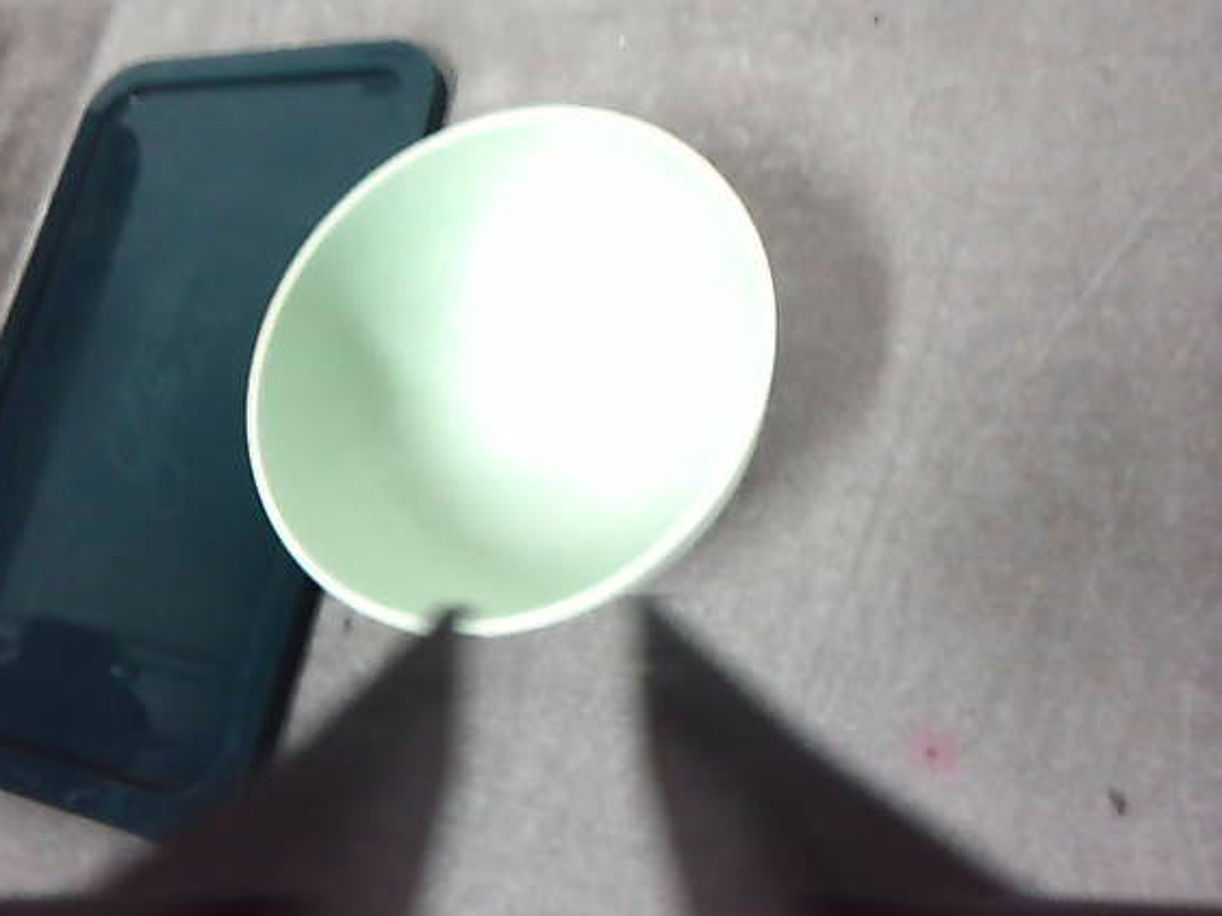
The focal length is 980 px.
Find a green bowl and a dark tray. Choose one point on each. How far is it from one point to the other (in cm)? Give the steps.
Green bowl: at (515, 354), depth ≈ 30.2 cm
Dark tray: at (100, 626), depth ≈ 31.2 cm
Gap in the image plane ≈ 15.7 cm
Depth gap = 31.2 − 30.2 = 1.0 cm
Distance = √(gap in the image plane² + depth gap²) = √(15.7² + 1.0²) = 15.7 cm
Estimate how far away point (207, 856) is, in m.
0.07
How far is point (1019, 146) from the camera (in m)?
0.27
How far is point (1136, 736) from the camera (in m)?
0.21
